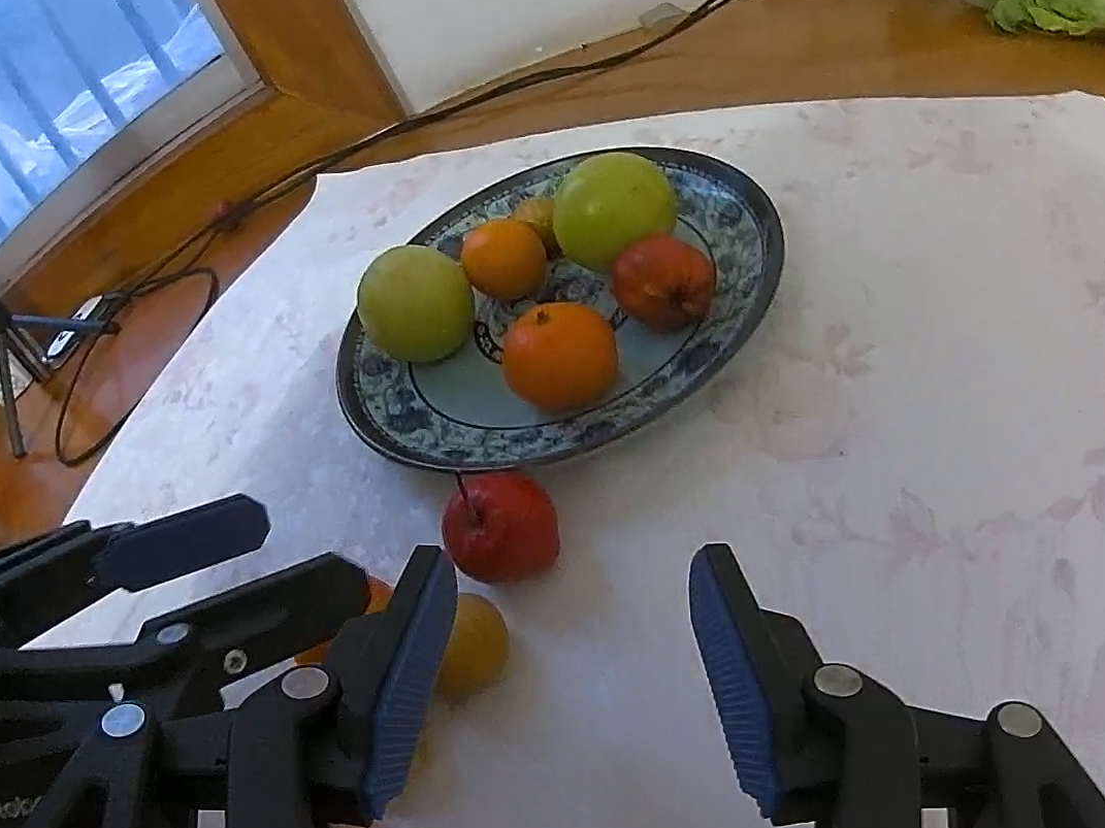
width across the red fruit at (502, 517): 30 mm
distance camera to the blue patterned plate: 218 mm
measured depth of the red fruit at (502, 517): 156 mm
